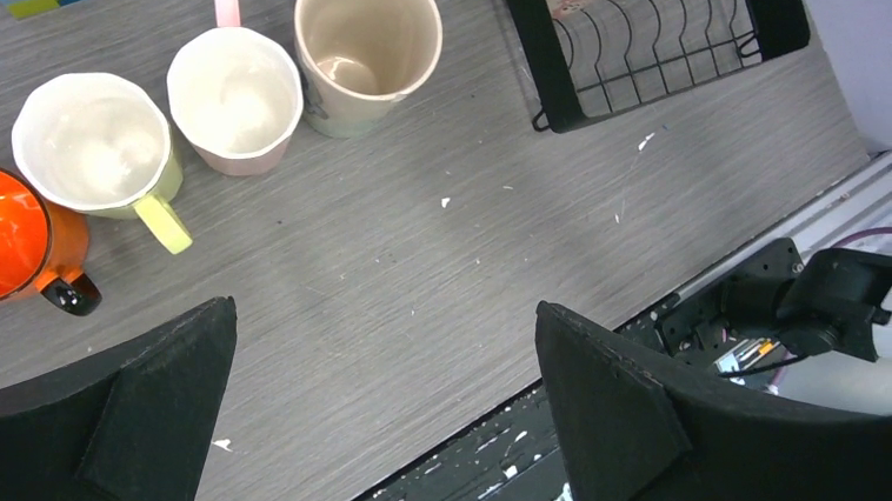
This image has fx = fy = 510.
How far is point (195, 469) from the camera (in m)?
0.121
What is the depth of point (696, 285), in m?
0.534
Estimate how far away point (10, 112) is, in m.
0.381
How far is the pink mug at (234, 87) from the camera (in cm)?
32.2
